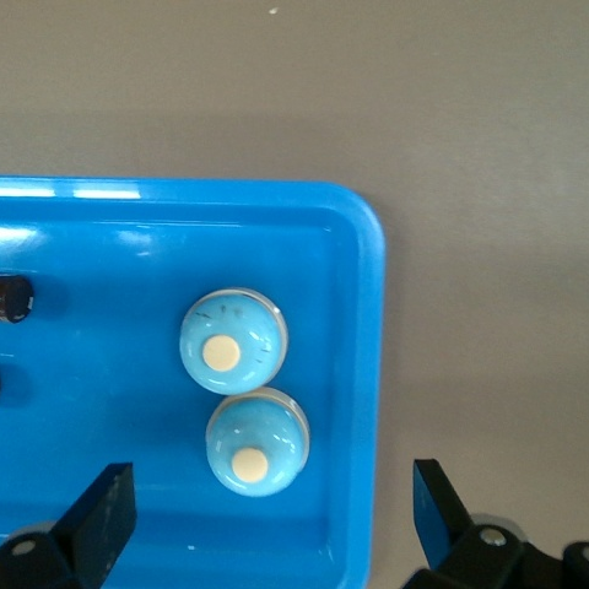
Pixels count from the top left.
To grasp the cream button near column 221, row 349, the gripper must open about 20 millimetres.
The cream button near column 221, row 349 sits 258 millimetres from the camera.
